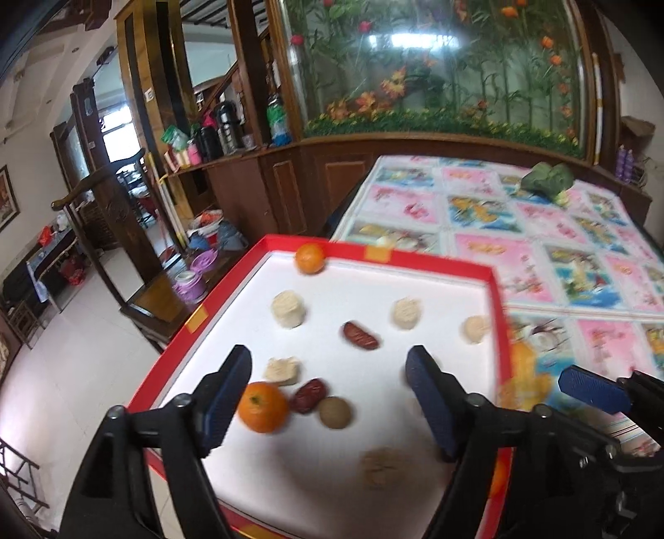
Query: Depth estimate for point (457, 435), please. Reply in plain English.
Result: Roughly 6.1 centimetres from the viewpoint.
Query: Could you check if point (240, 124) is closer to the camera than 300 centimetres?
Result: yep
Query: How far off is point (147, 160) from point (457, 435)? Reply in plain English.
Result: Around 223.5 centimetres.
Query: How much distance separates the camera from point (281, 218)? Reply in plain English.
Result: Estimated at 152.0 centimetres.
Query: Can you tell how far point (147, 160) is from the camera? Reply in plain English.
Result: Roughly 145.4 centimetres.
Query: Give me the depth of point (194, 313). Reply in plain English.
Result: Estimated at 20.3 centimetres.
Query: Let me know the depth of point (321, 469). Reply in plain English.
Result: Maybe 12.6 centimetres.
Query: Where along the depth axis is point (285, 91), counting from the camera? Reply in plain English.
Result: The depth is 109.3 centimetres.
